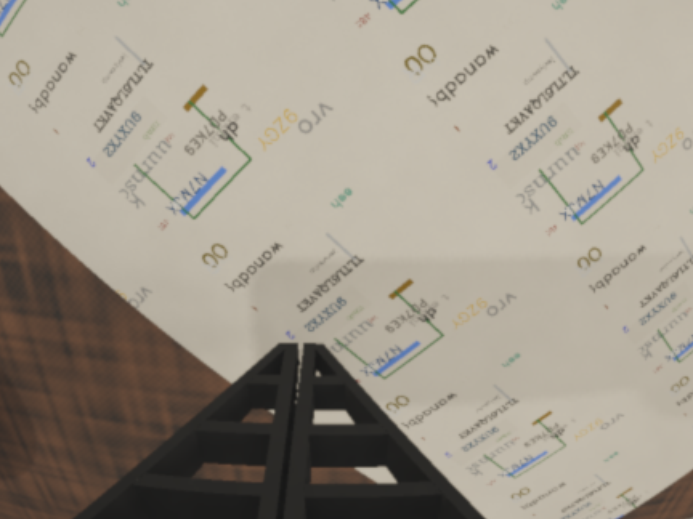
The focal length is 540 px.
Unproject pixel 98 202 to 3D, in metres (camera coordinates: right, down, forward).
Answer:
(-0.058, -0.013, 0.116)

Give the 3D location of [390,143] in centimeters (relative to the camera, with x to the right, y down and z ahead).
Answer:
(0.9, -2.4, 10.9)

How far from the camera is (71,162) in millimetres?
111

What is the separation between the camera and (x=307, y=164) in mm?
111

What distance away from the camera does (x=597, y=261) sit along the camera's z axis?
0.400ft

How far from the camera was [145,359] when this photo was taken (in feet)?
0.450

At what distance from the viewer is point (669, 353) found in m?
0.136

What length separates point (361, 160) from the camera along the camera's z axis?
0.364 ft

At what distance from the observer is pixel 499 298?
0.415 feet

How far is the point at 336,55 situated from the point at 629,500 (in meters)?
0.184

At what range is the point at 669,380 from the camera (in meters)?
0.141

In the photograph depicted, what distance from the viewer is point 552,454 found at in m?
0.154

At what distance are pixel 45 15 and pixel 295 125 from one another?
0.062 m

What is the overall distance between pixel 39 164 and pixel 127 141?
0.025m

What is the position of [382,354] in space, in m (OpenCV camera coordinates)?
(0.009, 0.024, 0.134)
